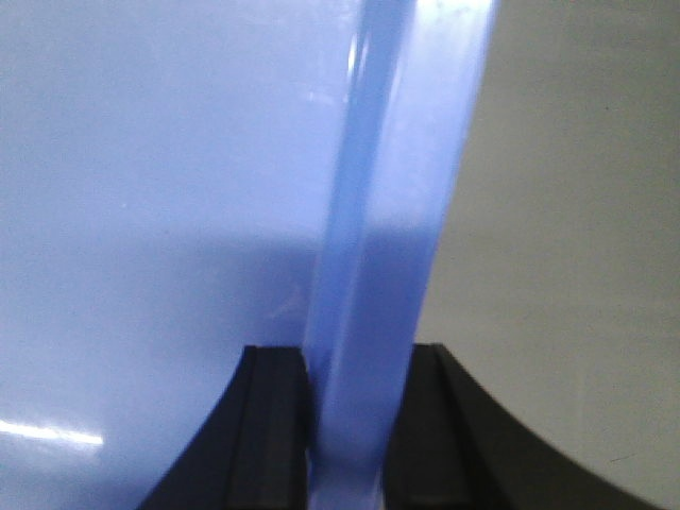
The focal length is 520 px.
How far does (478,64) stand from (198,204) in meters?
0.09

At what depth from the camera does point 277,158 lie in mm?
139

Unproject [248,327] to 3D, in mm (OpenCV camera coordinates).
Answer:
(-26, 26, 152)

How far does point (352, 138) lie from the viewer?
133mm

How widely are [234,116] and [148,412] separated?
0.09 meters

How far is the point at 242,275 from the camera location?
147mm

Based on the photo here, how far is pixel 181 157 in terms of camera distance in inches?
5.41

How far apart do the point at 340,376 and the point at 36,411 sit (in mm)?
113

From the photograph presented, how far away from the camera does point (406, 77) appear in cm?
8.3

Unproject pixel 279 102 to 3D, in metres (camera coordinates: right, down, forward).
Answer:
(-0.015, -0.035, 0.136)

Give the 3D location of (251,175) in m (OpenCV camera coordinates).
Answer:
(-0.023, -0.016, 0.140)

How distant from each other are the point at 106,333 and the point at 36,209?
3.8cm

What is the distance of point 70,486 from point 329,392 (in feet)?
0.38

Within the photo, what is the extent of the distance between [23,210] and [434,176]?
0.12 meters

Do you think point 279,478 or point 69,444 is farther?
point 69,444

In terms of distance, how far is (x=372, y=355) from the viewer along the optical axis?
0.09 m

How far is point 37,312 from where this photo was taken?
14.9cm

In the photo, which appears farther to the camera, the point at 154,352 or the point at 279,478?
the point at 154,352

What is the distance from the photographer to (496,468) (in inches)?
2.66

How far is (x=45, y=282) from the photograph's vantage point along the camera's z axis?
14.6cm
